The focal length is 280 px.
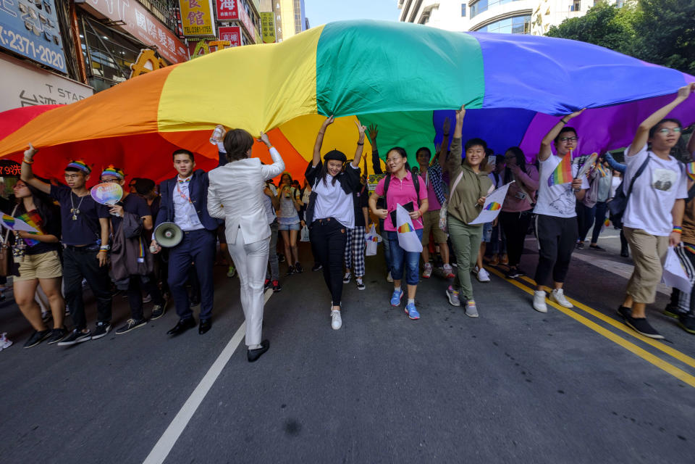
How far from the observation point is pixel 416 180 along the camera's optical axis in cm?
329

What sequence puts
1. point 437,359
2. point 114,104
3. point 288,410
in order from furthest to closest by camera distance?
point 114,104
point 437,359
point 288,410

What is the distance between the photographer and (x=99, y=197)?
3.01m

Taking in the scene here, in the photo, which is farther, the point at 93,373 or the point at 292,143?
the point at 292,143

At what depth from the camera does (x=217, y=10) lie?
13.7 meters

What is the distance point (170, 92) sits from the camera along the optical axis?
3.07 metres

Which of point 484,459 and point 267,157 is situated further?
point 267,157

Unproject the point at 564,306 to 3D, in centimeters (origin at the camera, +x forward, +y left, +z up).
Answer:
(342, -269, -92)

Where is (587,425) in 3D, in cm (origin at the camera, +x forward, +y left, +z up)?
(180, -156, -125)

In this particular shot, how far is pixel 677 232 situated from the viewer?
9.46ft

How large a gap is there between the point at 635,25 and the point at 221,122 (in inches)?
684

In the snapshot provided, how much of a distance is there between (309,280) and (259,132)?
2.78 metres

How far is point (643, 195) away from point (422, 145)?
4.03 m

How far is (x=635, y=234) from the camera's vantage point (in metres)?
2.88

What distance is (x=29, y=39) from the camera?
5.99 meters

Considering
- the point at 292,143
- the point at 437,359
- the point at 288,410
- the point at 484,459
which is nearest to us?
the point at 484,459

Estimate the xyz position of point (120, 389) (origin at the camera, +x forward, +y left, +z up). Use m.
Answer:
(2.34, 1.92, -1.34)

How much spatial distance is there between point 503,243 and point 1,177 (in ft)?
26.0

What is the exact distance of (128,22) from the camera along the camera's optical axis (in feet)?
28.9

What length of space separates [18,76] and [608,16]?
2549cm

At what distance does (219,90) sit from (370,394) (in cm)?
336

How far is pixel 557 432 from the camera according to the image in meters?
1.75

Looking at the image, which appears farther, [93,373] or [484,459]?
[93,373]
